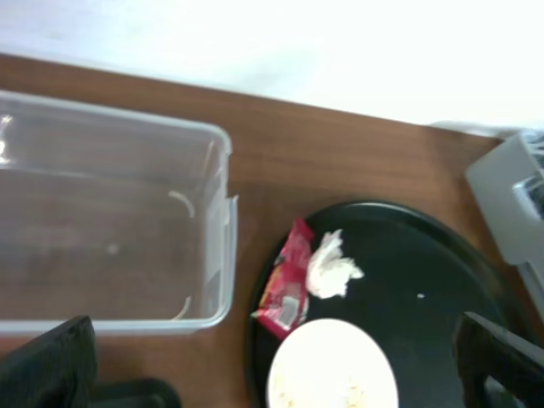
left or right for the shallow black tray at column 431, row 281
right

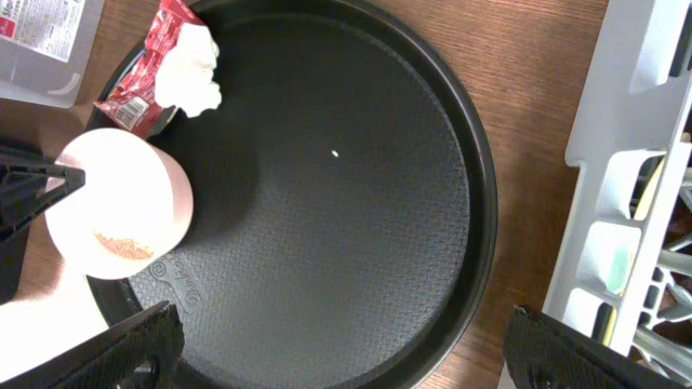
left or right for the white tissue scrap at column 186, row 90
left

